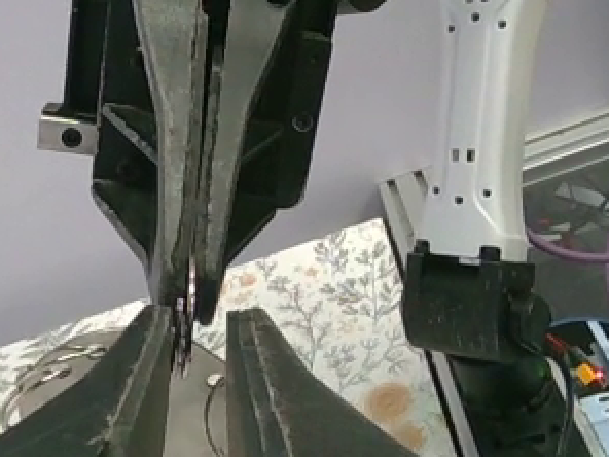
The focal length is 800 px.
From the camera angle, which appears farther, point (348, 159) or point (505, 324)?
point (348, 159)

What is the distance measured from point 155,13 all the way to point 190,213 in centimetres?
4.9

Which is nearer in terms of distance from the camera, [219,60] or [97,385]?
[97,385]

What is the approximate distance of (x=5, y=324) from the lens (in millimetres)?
946

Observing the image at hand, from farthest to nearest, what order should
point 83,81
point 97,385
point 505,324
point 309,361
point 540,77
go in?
point 540,77 → point 309,361 → point 505,324 → point 83,81 → point 97,385

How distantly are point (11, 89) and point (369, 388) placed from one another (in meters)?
0.451

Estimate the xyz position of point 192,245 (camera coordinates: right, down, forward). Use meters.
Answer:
(-0.022, 0.003, 0.157)

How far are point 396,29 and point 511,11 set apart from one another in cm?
28.4

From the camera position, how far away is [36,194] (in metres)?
0.849

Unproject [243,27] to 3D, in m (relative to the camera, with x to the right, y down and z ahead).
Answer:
(-0.014, -0.045, 0.180)

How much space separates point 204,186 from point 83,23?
83 mm

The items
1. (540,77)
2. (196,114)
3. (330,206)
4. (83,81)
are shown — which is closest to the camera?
(196,114)

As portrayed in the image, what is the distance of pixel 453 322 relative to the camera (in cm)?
53.4

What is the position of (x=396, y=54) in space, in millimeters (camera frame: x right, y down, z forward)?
(89, -174, 812)

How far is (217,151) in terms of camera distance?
0.553 ft

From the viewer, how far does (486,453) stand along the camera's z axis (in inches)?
23.22

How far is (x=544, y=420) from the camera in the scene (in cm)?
59.1

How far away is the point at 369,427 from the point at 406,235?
0.728 m

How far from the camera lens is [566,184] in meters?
0.825

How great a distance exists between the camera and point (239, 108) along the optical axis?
174 millimetres

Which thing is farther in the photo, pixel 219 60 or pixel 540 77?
pixel 540 77

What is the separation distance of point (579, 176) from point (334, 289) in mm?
270

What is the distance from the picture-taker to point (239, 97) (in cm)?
17.4
